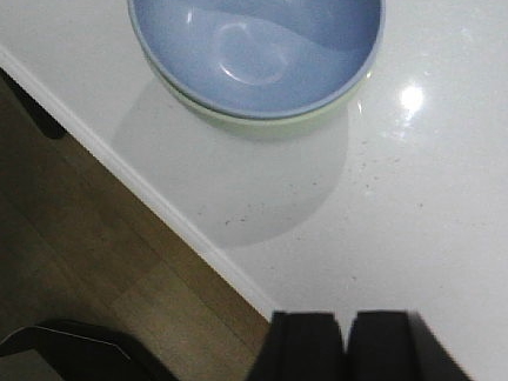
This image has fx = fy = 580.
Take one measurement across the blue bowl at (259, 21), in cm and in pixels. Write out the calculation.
Physical size ≈ 13.0 cm
Edges: (133, 25), (381, 25)
Size in the image = 381 − 133 = 248 px
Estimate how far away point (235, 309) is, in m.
1.098
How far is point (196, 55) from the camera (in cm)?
35.0
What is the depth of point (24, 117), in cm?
121.2
